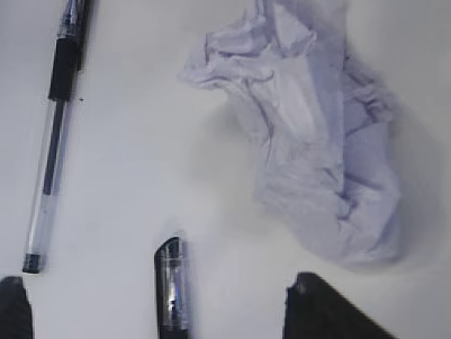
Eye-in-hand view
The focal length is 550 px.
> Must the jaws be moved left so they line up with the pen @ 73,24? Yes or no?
Yes.
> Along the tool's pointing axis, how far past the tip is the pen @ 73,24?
Approximately 18.2 cm.
